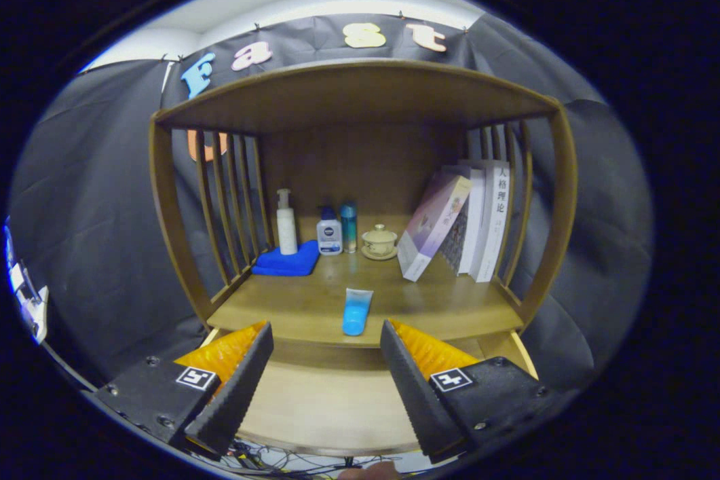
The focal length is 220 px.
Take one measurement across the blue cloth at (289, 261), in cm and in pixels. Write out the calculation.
Real size ≈ 16.1 cm
Opposite edges: (252, 269), (318, 255)
Apparent size = √((318 − 252)² + (269 − 255)²) = 67 px
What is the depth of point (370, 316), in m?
0.319
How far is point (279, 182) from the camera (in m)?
0.542
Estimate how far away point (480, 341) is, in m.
0.316
